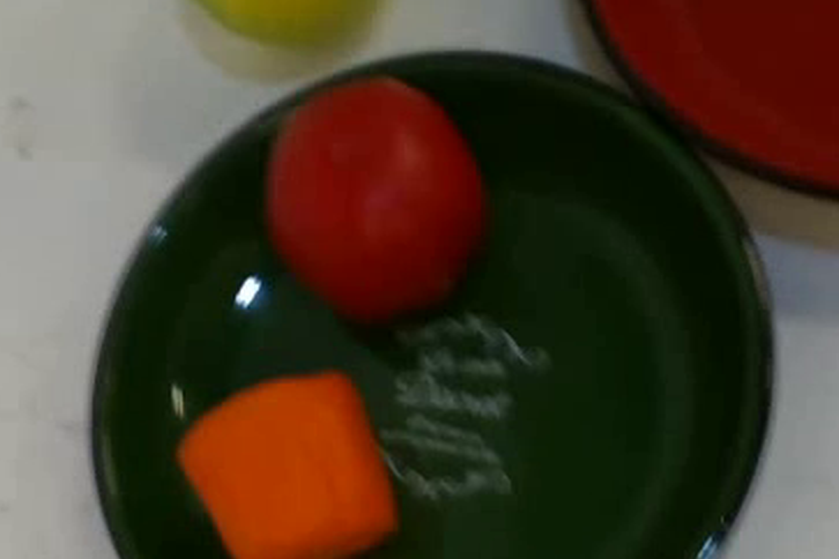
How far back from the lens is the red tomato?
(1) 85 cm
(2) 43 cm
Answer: 2
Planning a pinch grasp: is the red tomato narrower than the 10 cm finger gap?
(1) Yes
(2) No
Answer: 1
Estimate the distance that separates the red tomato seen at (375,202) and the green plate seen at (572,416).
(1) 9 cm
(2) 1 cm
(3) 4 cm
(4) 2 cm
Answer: 1
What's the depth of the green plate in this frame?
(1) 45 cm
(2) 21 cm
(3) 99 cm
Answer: 1
